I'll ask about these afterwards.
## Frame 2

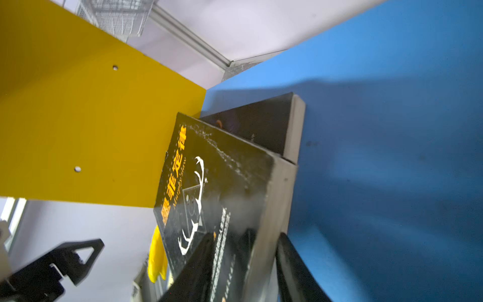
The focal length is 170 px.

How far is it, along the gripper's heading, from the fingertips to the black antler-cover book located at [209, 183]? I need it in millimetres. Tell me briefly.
36 millimeters more.

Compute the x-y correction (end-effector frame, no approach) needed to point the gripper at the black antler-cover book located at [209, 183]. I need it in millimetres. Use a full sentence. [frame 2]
23 millimeters to the left and 10 millimeters up should do it.

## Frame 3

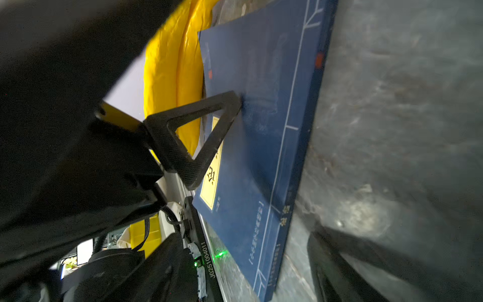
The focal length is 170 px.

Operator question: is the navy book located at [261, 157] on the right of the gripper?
yes

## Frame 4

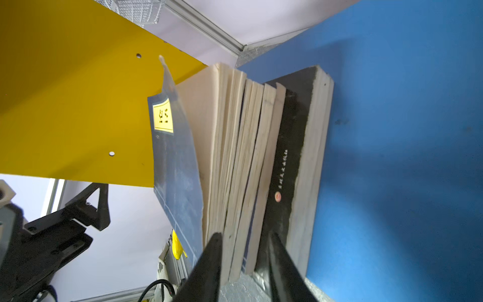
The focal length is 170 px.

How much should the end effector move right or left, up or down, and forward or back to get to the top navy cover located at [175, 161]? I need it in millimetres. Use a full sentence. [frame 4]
Shift 61 millimeters to the left, 4 millimeters up and 72 millimeters forward.

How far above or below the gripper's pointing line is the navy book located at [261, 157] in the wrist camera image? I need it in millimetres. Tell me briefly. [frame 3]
A correction of 26 millimeters up.

